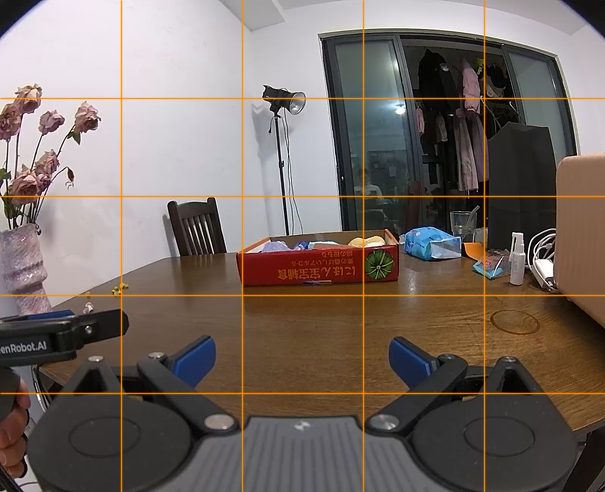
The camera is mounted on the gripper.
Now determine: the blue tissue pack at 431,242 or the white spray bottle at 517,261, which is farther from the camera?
blue tissue pack

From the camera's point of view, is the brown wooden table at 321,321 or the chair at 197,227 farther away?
chair

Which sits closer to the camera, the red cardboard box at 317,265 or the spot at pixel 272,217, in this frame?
red cardboard box at 317,265

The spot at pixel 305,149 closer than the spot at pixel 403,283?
no

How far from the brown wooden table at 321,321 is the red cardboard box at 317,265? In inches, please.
7

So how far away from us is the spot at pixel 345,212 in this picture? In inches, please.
85

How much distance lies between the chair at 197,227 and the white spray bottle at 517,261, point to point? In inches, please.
50

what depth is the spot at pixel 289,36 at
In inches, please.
69

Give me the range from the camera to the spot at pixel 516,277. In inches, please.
16

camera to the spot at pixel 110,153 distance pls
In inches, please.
30

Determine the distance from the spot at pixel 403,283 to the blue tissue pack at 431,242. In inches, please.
8

